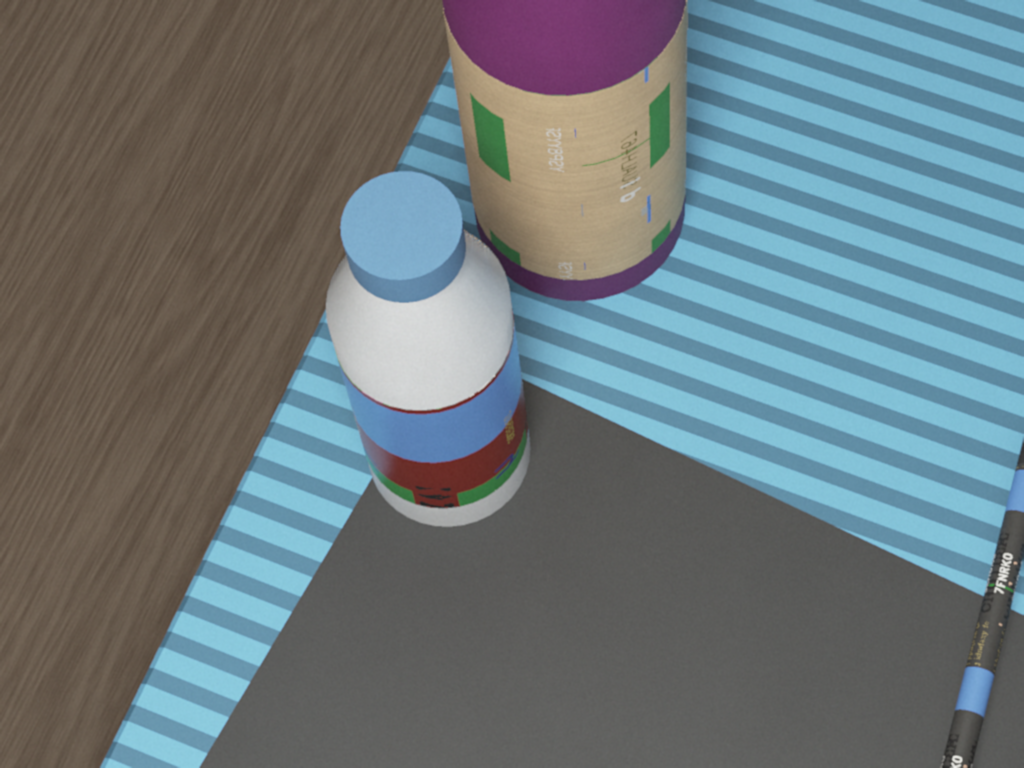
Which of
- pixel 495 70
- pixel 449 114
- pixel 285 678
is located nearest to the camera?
pixel 495 70

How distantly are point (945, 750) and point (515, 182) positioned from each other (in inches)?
7.82

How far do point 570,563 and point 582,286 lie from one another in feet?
0.281

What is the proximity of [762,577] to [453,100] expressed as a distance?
186 millimetres

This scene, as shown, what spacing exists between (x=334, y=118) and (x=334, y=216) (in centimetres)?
8.1

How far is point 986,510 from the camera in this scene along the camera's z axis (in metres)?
0.738

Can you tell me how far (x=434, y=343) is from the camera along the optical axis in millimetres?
643

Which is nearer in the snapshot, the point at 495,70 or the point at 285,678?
the point at 495,70

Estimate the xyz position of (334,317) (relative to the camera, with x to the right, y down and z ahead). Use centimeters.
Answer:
(-4.6, -1.7, 65.6)

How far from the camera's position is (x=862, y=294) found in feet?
2.521

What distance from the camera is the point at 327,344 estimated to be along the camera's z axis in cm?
77.2

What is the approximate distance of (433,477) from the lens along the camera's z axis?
2.327ft

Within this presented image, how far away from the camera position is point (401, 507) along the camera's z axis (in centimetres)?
74.2

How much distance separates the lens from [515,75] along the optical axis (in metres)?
0.656

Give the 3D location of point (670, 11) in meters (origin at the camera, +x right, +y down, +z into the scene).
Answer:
(0.041, -0.096, 0.652)

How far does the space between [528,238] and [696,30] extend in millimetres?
112

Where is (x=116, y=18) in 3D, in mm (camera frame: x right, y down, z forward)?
(-298, -276, 1910)

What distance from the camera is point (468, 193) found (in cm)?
79.0

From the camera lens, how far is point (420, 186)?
62.6 centimetres

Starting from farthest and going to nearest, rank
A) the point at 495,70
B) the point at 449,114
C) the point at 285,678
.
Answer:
the point at 449,114 > the point at 285,678 > the point at 495,70

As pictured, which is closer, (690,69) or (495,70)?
(495,70)

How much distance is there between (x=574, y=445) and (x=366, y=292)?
0.448 feet

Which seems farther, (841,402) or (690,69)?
(690,69)
